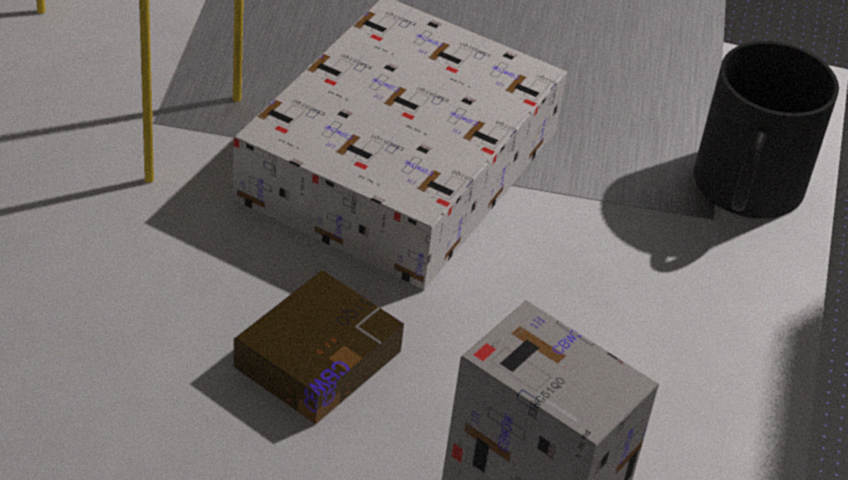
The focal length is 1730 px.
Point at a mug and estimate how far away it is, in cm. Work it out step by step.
Position in the image: (758, 141)
Edge pixels: (708, 112), (820, 146)
Size in pixels = sqrt((820 - 708)^2 + (146 - 112)^2) = 117 px
True size: about 8.6 cm
Distance = focal length * true size / size in pixels = 1730 * 8.6 / 117 = 127.2 cm
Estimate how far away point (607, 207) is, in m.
1.31
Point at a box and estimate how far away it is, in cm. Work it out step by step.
Position in the image: (398, 139)
Edge pixels: (290, 84), (509, 187)
Size in pixels = sqrt((509 - 290)^2 + (187 - 84)^2) = 242 px
True size: about 18.0 cm
Distance = focal length * true size / size in pixels = 1730 * 18.0 / 242 = 128.7 cm
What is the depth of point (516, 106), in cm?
128.3
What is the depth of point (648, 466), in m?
1.13
